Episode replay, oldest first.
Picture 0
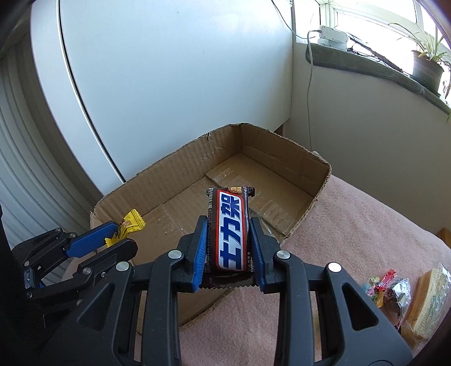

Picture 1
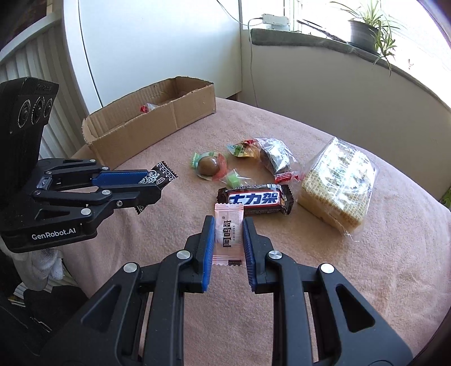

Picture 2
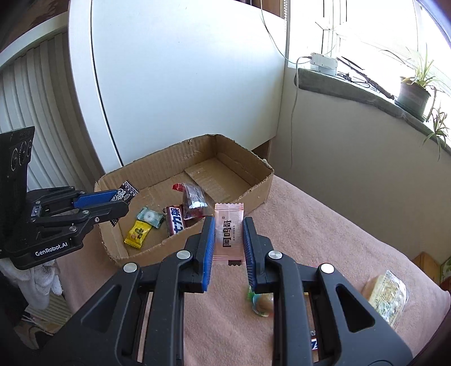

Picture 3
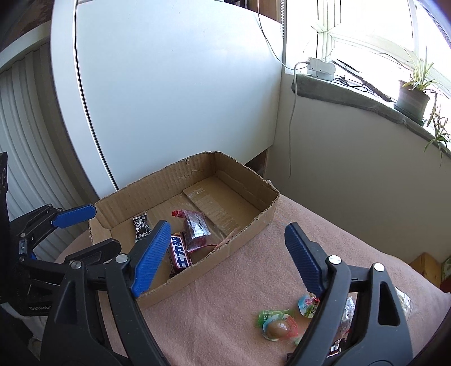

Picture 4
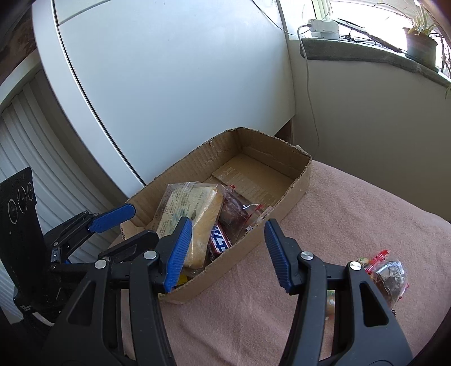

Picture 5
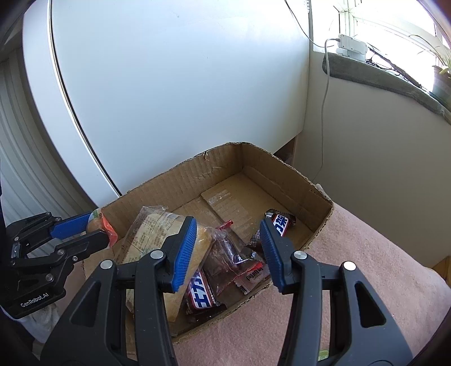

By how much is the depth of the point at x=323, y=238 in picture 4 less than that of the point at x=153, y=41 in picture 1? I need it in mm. 151 mm
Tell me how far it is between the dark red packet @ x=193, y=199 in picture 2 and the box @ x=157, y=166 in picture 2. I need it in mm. 119 mm
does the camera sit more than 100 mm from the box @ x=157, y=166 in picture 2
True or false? true
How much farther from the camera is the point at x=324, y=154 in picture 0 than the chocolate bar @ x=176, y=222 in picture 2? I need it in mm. 372 mm
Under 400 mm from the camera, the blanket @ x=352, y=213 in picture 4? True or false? true
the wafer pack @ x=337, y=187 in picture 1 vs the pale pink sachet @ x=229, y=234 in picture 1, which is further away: the wafer pack
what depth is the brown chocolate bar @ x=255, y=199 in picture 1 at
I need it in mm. 172 mm
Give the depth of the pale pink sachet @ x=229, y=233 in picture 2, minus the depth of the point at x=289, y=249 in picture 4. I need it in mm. 39 mm
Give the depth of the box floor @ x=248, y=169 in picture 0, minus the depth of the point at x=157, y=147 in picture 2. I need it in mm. -87 mm
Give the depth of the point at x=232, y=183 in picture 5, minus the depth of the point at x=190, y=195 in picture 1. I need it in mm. 63 mm
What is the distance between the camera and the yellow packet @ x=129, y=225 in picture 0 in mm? 119 mm
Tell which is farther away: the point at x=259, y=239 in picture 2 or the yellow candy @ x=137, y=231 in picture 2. the yellow candy @ x=137, y=231 in picture 2
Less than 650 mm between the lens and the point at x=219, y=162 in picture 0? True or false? true
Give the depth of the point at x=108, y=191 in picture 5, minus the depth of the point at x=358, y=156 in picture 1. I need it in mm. 42 mm
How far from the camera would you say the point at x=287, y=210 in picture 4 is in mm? 217 mm
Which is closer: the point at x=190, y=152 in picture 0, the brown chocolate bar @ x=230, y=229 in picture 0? the brown chocolate bar @ x=230, y=229 in picture 0
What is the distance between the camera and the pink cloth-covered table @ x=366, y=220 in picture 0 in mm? 181 mm
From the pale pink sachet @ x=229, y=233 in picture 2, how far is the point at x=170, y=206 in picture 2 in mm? 160 mm
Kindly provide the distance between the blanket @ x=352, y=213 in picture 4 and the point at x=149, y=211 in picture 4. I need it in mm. 319 mm
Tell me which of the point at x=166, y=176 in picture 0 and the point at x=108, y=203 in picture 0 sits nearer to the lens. the point at x=108, y=203 in picture 0
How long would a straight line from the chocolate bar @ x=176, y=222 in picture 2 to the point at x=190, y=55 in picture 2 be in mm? 325 mm
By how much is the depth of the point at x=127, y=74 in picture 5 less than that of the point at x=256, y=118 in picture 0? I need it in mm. 299 mm
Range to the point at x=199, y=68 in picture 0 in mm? 254 mm
